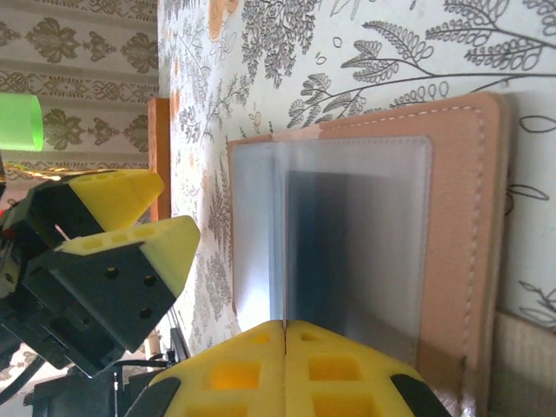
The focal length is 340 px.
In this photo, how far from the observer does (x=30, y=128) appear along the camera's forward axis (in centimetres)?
49.9

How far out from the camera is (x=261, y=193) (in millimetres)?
155

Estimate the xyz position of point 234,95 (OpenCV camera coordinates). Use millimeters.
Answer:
(-29, -69, 208)

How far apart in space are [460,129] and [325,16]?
7.4 centimetres

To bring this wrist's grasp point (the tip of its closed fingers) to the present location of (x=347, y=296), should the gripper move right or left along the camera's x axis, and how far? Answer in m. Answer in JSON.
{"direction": "right", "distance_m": 0.019}

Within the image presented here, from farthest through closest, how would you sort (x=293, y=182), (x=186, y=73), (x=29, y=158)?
(x=29, y=158)
(x=186, y=73)
(x=293, y=182)

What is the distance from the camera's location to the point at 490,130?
6.2 centimetres

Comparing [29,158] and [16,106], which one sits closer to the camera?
[16,106]

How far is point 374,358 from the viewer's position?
0.068 metres

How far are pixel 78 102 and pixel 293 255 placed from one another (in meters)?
0.607

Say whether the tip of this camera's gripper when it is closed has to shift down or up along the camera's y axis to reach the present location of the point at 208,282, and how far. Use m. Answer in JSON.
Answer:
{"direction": "down", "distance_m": 0.029}

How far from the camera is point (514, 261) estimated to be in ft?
0.209

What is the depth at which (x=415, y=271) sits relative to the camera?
3.11 inches

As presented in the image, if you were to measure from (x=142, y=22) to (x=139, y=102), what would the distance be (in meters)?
0.138

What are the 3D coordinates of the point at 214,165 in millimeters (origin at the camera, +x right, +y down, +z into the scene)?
(-51, -33, 259)

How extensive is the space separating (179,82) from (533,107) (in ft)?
1.245

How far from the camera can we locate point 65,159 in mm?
592

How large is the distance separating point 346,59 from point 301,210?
0.054 metres

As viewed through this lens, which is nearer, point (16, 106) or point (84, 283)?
point (84, 283)

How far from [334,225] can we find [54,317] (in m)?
0.132

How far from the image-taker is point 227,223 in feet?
0.769

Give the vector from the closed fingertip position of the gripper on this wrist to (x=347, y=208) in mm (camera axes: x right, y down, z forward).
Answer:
(19, -36, 8)

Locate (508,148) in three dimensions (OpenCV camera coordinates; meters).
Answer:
(0.043, -0.011, 0.063)

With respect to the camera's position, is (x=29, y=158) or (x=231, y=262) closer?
(x=231, y=262)

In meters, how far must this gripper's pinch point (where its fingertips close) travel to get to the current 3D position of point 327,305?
0.025

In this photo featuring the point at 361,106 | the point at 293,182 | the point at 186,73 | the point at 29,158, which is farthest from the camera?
the point at 29,158

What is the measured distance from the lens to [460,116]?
0.219ft
